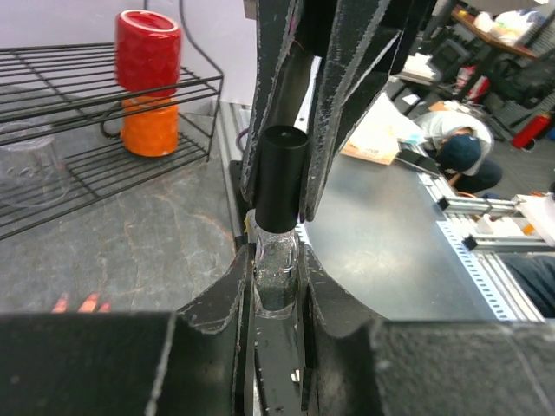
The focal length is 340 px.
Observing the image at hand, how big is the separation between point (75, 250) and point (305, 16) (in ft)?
1.470

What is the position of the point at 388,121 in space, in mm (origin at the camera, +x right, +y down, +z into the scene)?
(246, -203, 784)

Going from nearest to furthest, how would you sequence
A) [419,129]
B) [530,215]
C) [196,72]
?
[196,72] < [530,215] < [419,129]

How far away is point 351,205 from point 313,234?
0.133m

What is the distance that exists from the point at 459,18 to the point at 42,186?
360.9cm

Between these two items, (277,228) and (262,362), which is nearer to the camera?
(277,228)

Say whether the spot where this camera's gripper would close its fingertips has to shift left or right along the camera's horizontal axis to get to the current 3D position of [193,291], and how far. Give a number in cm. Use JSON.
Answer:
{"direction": "left", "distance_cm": 11.7}

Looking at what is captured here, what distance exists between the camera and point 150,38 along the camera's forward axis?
42.0cm

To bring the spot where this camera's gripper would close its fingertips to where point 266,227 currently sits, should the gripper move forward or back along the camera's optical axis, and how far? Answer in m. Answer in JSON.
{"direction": "back", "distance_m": 0.029}

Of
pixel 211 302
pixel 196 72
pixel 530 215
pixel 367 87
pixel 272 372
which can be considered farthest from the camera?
pixel 530 215

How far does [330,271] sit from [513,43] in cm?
310.7

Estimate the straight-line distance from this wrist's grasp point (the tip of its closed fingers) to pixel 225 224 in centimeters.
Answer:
41.2

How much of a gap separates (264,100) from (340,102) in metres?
0.023

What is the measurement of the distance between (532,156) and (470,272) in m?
3.657

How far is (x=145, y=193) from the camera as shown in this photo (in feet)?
1.759

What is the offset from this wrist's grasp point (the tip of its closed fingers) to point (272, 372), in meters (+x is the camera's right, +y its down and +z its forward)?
(-0.011, 0.184, 0.271)

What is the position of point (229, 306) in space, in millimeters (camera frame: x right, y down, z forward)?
(-14, 25, 87)

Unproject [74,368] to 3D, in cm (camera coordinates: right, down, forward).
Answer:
(-1.9, 1.4, 3.0)

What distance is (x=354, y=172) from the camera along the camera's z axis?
77.2 cm

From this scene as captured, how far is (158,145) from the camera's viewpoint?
56.4 centimetres

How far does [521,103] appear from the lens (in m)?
3.319

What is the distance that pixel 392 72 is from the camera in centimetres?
14.7

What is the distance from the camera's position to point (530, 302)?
67.8cm

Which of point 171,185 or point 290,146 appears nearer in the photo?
point 290,146

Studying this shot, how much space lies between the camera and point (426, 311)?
1.863ft

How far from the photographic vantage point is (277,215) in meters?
0.117
